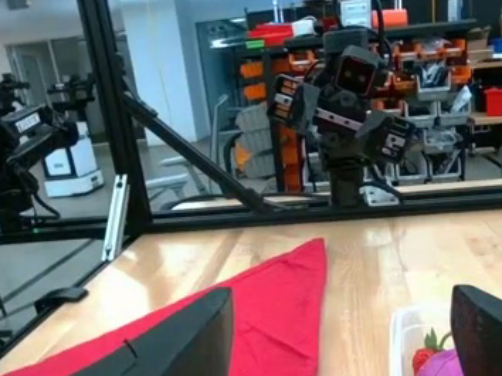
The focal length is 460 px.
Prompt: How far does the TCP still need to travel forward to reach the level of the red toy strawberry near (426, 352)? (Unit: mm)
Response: 197 mm forward.

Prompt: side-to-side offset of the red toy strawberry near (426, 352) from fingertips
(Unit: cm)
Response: 8.7 cm to the right, approximately.

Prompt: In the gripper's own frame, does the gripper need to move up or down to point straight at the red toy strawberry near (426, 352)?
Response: You'd move down.

